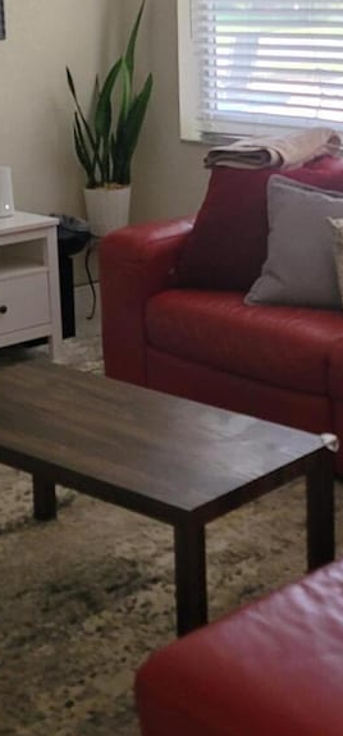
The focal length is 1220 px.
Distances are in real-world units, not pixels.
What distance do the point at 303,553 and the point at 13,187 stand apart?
249 centimetres

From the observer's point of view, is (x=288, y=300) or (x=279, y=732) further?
(x=288, y=300)

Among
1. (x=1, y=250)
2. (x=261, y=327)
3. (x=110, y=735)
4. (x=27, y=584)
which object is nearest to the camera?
(x=110, y=735)

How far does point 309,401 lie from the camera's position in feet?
11.1

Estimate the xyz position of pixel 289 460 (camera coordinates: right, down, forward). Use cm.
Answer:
(24, 18, 247)

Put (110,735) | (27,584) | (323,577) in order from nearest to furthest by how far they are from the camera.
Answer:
(323,577), (110,735), (27,584)

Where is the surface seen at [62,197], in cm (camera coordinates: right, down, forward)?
(-47, -74, 524)

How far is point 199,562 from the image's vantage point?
7.40ft

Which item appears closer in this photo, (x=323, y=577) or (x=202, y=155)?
(x=323, y=577)

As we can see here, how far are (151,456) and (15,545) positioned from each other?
0.74 meters

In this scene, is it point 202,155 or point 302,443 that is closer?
point 302,443

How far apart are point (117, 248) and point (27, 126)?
133cm

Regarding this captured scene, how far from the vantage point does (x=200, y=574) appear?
226 cm

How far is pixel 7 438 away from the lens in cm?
265

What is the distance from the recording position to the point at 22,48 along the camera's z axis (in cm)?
490

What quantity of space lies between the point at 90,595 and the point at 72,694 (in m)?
0.39

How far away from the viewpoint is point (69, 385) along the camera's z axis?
3.01 meters

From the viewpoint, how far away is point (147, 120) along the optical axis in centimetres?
525

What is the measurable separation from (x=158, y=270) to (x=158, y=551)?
1.10 meters

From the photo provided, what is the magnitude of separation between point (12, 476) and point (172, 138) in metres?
2.11

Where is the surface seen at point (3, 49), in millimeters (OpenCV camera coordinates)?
(-682, -1285, 4827)

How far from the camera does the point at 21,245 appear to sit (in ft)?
15.6

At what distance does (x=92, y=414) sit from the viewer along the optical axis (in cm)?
280
